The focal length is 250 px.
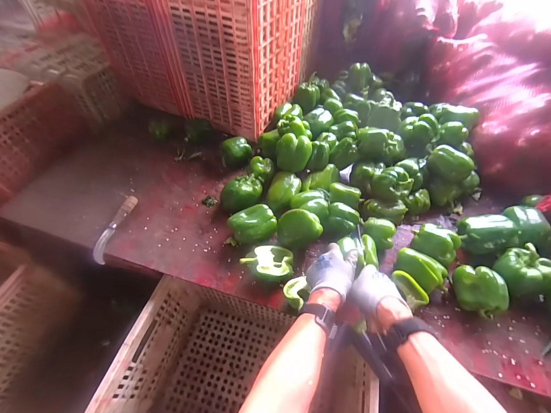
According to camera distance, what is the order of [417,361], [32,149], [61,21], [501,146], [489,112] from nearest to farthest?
[417,361]
[501,146]
[489,112]
[32,149]
[61,21]

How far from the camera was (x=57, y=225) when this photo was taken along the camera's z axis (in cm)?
108.3

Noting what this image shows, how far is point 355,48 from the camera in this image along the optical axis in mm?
1225

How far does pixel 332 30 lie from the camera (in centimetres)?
121.1

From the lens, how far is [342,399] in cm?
72.3

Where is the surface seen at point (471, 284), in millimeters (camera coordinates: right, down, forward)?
(412, 163, 532)

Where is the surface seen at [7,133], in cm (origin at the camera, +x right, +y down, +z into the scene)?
(-108.5, -29.8, 102.2)

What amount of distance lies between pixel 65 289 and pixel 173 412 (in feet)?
2.193

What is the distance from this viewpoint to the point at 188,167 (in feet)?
2.841

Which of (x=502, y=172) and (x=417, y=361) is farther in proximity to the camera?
(x=502, y=172)

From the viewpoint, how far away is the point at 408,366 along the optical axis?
1.077 feet

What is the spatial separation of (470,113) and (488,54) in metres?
0.301

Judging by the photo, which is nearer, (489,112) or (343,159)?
(343,159)

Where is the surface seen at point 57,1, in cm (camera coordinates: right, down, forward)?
(-102.1, -96.0, 118.2)

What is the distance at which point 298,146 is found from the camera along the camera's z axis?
0.683 metres

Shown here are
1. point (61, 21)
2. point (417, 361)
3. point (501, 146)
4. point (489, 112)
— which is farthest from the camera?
point (61, 21)

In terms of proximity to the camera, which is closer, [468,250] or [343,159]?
[468,250]

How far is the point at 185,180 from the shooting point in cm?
82.2

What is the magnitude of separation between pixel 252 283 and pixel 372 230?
12.37 inches

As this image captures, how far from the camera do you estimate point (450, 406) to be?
0.866 feet

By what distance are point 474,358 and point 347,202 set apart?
0.410 meters

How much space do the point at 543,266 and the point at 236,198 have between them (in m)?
0.713

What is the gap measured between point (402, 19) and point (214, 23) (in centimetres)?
85.1
